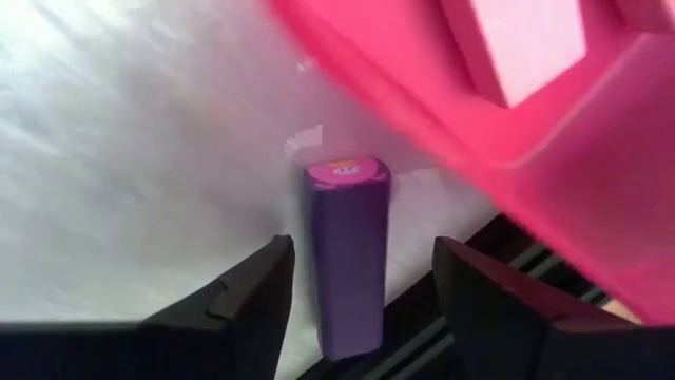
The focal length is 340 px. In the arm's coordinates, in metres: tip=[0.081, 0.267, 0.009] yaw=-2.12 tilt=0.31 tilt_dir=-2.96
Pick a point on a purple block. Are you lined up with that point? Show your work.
Purple block: at (347, 253)
Spot straight below the gripper: (366, 242)
Offset right in the image ≈ -0.006 m
Offset up in the image ≈ -0.003 m
Image right, in the arm's axes = (cos(yaw), sin(yaw)) = (cos(-2.12), sin(-2.12)) = (-0.522, -0.853)
Image up, in the arm's axes = (-sin(yaw), cos(yaw)) = (0.853, -0.522)
Move = offset right × image right + offset up × image up = -0.006 × (-0.522, -0.853) + (-0.003) × (0.853, -0.522) = (0.001, 0.007) m
Goal = tip + move = (0.081, 0.267) + (0.001, 0.007) = (0.082, 0.274) m
Distance to move = √(0.001² + 0.007²) = 0.007 m
Lined up (within 0.02 m)? 0.007 < 0.02, so yes
